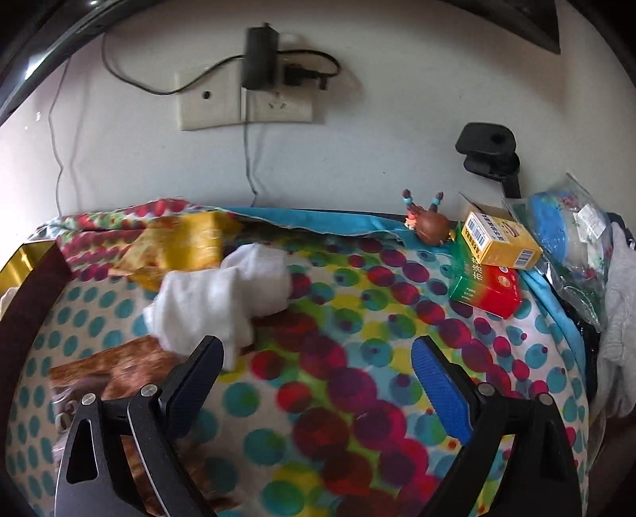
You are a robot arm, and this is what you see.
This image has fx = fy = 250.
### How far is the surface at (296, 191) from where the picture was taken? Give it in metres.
0.310

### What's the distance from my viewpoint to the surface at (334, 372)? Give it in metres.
0.151

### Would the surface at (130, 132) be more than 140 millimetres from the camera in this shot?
yes

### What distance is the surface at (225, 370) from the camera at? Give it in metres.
0.146

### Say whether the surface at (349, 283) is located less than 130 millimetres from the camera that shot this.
no

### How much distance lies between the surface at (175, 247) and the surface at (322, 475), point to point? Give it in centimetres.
20.5

